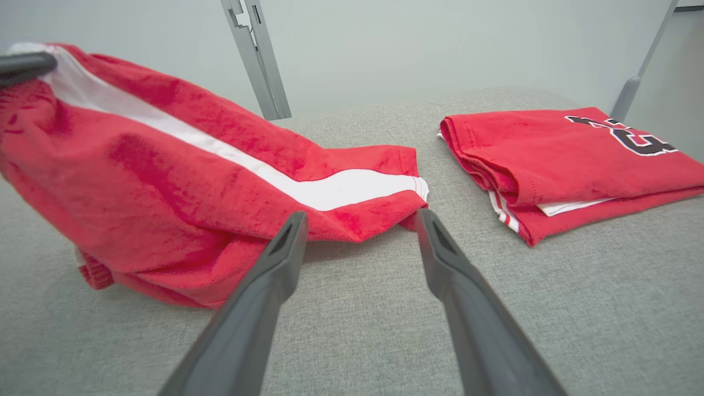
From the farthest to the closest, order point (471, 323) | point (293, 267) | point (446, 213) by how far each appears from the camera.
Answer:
point (446, 213) > point (293, 267) > point (471, 323)

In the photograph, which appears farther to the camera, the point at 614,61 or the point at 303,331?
the point at 614,61

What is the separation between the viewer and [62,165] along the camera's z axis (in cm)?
13.4

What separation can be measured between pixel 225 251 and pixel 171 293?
4.7cm

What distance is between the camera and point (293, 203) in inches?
7.71

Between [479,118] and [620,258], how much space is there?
16.8 cm

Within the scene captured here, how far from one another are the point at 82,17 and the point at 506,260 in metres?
0.911

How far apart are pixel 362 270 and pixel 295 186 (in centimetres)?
8.9

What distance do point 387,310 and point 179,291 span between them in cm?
13.7

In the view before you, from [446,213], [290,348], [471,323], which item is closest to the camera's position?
[471,323]

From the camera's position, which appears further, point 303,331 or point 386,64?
point 386,64

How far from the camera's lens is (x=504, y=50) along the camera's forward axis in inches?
25.40

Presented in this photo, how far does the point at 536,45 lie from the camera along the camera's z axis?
2.094 feet

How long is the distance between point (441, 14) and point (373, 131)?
0.435 metres

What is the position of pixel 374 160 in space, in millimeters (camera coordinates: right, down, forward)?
(23, -36, 266)

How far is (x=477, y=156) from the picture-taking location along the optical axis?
0.245m

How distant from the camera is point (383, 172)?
25.7 cm

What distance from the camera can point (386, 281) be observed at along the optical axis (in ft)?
0.640

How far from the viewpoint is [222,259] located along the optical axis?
0.188 m

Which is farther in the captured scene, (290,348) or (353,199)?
(353,199)

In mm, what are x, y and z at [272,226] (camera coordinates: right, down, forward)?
(-54, 20, 189)

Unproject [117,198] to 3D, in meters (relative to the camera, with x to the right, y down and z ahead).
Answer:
(-0.131, 0.001, 0.149)

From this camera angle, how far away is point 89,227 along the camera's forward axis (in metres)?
0.147
